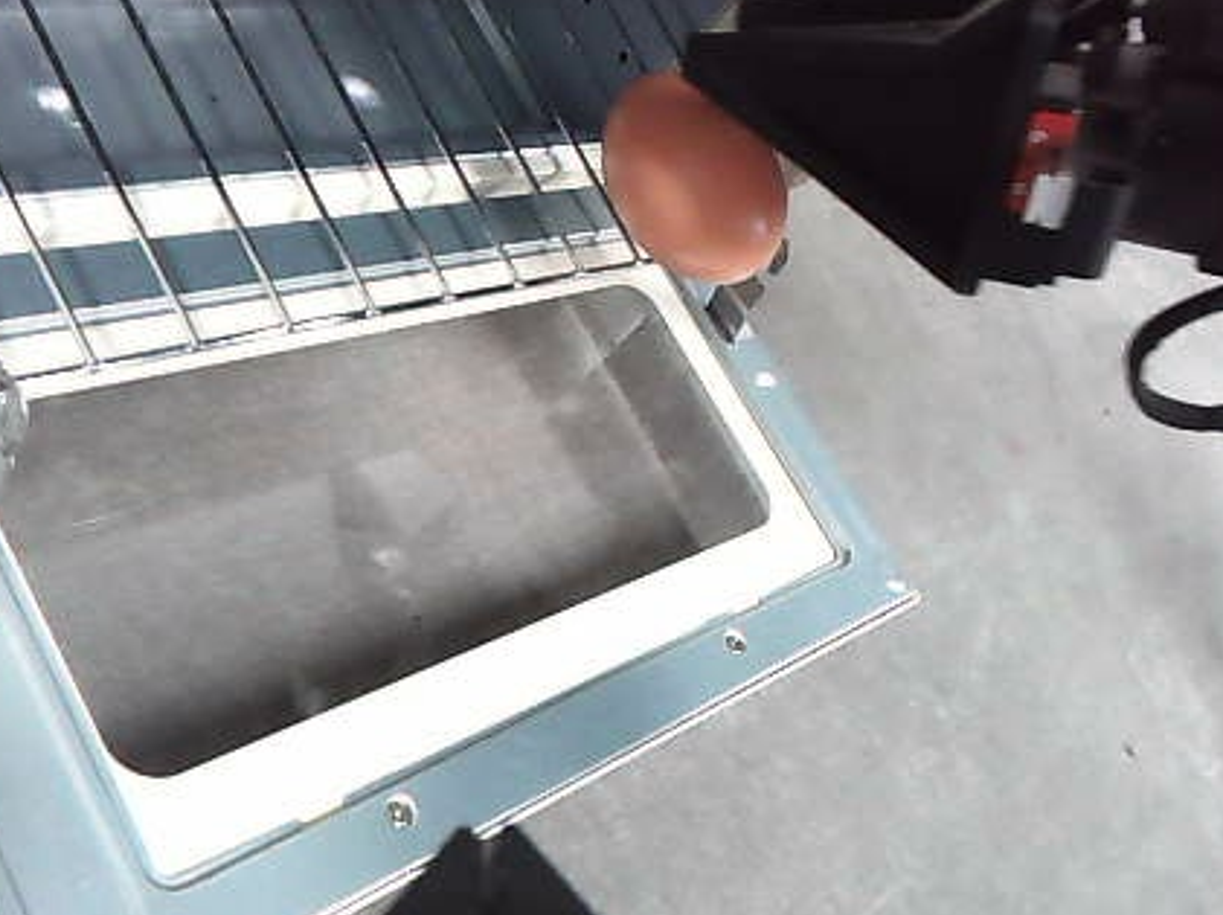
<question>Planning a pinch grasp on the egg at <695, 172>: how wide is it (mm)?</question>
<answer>roughly 38 millimeters</answer>
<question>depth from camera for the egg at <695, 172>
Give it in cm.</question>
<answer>About 31.7 centimeters.</answer>
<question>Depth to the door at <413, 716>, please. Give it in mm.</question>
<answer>It's 302 millimeters away.</answer>
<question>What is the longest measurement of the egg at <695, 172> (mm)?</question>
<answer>Maybe 56 millimeters.</answer>
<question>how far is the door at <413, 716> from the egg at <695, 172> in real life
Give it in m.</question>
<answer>roughly 0.146 meters</answer>
